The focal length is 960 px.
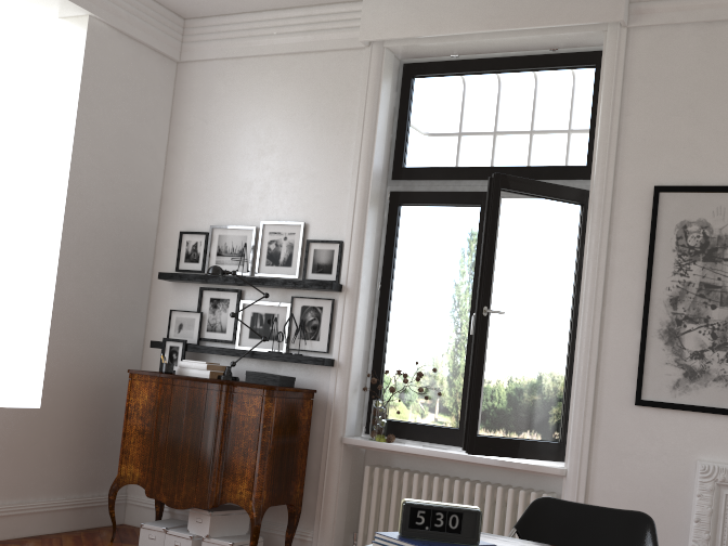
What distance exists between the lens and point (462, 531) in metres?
3.22

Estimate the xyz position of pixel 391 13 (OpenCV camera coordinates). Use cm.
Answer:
(19, -178, 670)

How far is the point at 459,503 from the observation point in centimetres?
632

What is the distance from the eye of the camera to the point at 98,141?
22.7 ft

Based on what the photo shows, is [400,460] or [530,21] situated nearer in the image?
[530,21]

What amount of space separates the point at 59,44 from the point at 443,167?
288cm

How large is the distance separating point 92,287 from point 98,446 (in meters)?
1.19

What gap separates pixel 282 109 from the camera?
7171mm

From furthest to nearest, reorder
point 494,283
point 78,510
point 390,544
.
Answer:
1. point 78,510
2. point 494,283
3. point 390,544

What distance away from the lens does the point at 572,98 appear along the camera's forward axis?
649cm

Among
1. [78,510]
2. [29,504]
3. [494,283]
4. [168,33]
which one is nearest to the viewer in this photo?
[494,283]

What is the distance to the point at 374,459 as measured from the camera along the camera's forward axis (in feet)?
22.5

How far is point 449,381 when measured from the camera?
658 centimetres

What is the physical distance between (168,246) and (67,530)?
2.25 metres

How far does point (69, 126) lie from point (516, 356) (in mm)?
3462

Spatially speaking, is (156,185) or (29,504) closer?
(29,504)

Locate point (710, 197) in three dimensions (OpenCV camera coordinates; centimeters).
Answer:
(203, -44, 572)

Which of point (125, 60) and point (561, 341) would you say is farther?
point (125, 60)

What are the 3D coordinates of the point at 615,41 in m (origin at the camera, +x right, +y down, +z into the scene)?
(1.56, -1.43, 6.09)

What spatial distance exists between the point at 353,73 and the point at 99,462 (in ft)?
11.2

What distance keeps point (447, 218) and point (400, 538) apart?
12.5 feet

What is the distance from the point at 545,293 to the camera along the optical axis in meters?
6.13

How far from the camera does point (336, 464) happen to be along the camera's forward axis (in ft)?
21.5
